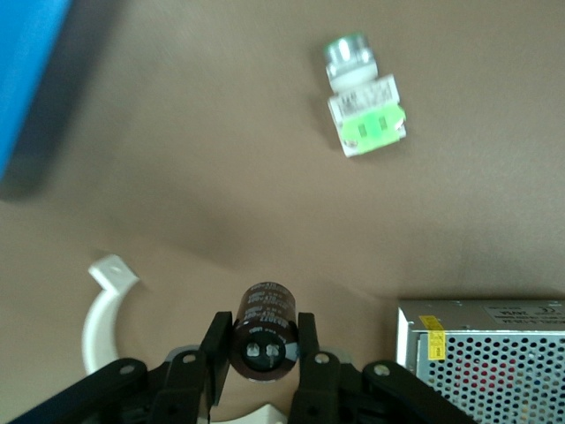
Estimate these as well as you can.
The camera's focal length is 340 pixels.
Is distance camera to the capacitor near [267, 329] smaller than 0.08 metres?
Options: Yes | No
No
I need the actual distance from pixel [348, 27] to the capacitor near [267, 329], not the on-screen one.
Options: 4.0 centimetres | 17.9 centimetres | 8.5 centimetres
17.9 centimetres
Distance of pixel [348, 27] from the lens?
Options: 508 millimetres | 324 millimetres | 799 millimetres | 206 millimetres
206 millimetres
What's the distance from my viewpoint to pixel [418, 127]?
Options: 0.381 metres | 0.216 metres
0.216 metres
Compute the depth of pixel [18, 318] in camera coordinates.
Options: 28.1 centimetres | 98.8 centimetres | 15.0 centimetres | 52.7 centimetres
28.1 centimetres
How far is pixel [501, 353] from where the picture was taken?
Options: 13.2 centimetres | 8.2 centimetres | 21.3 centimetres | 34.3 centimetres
21.3 centimetres
